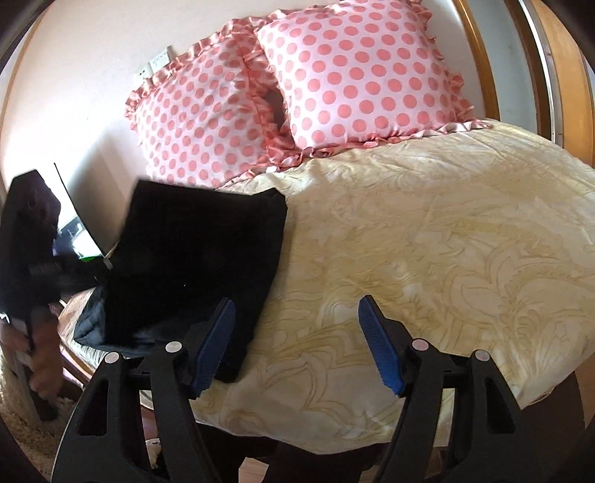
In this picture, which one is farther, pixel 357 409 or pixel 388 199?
pixel 388 199

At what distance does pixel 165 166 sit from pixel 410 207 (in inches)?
24.26

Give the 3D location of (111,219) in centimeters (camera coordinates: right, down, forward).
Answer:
(-92.3, -11.1, 86.4)

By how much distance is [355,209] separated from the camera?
23.6cm

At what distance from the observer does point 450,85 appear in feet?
1.115

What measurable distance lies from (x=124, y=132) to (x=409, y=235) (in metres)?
0.957

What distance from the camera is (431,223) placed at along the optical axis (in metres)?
0.175

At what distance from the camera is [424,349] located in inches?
2.68

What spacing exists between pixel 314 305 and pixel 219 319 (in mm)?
76

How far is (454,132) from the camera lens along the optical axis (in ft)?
1.114

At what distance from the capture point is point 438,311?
113mm

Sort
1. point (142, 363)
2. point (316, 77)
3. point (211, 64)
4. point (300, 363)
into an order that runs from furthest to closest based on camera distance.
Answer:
point (211, 64) → point (316, 77) → point (300, 363) → point (142, 363)

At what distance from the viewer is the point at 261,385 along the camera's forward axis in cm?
11.4

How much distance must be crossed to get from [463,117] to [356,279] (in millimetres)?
493

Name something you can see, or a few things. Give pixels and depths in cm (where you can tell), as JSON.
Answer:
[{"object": "cream bedspread", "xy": [428, 242], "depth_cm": 16.0}, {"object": "pants", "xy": [193, 260]}]

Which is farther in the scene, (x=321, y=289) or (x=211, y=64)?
(x=211, y=64)

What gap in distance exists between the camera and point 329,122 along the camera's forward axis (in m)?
0.415

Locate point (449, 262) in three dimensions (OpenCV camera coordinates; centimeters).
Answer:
(10.8, 1.5, 13.7)
